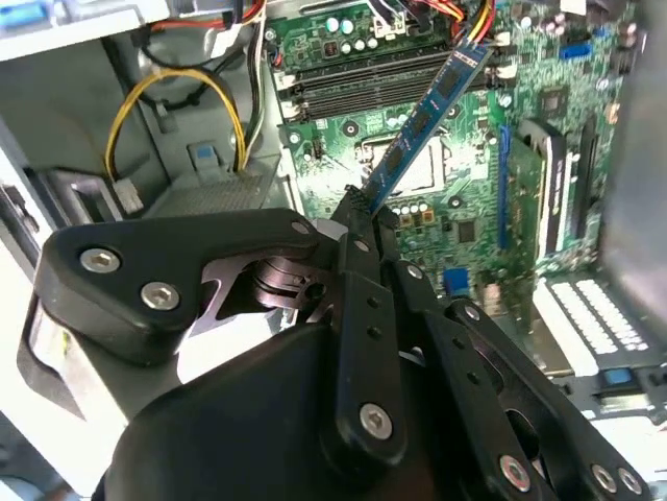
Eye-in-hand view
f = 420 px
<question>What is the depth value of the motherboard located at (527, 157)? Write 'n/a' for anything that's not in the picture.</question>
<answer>The motherboard located at (527, 157) sits about 26.8cm away.</answer>
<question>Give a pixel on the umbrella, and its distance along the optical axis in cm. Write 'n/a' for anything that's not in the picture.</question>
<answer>n/a</answer>
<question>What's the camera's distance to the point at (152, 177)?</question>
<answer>It's 31.7cm away.</answer>
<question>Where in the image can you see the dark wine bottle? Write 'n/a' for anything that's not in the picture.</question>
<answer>n/a</answer>
